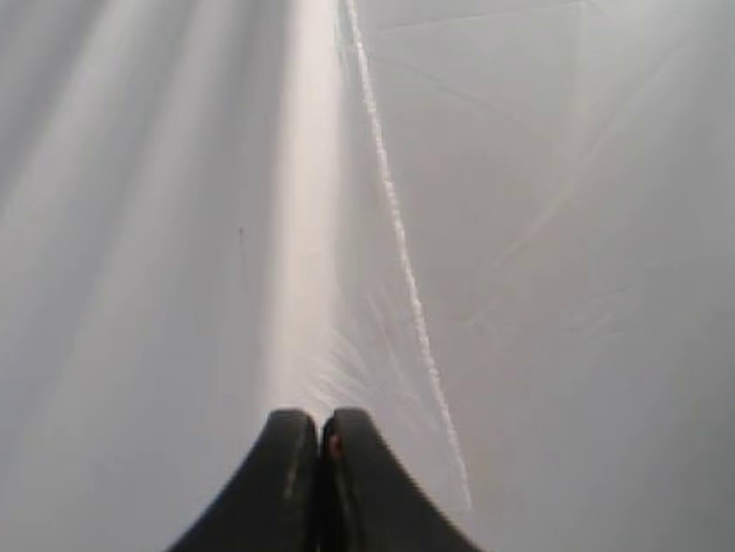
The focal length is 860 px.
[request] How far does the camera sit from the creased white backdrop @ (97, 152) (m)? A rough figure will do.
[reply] approximately 0.75 meters
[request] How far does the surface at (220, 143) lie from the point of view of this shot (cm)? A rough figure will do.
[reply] approximately 73 centimeters
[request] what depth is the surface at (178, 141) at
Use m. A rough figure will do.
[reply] approximately 0.74 meters
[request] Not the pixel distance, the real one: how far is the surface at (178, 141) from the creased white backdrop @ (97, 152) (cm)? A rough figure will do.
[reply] approximately 7 centimeters
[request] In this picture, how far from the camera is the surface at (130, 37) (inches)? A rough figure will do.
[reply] approximately 29 inches
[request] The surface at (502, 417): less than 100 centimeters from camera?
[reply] yes
